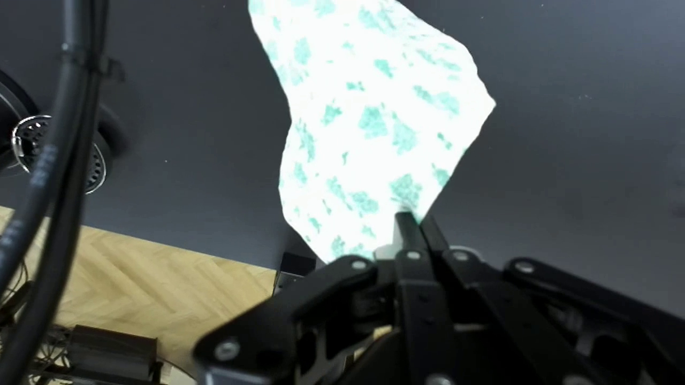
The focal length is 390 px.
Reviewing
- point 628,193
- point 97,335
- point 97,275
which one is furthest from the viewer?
point 97,335

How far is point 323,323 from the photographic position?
10.4cm

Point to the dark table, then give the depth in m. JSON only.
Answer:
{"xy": [562, 160], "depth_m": 0.435}

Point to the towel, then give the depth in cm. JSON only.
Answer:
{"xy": [369, 122], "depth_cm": 17.1}

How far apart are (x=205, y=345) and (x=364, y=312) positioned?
0.170ft

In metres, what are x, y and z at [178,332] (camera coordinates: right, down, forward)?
(-0.766, 0.638, 1.808)

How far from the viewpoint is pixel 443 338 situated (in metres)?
0.082

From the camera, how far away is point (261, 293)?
5.421 feet

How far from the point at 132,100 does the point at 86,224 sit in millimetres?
195

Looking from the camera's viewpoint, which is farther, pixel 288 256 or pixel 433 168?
pixel 288 256

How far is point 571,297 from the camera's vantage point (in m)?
0.107

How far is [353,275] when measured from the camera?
0.376 feet

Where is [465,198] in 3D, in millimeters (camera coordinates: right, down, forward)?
(142, 4, 465)

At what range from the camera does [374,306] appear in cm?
12.3

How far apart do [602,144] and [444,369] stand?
1.460 feet

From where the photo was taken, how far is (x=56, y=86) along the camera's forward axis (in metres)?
0.391

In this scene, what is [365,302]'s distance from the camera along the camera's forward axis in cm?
12.1

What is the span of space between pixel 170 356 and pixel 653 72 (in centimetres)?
212.8
